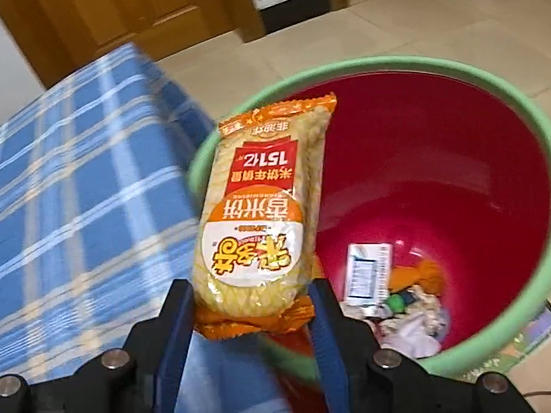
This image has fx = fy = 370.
the yellow snack packet at pixel 259,221 est. width (mm) ... 40
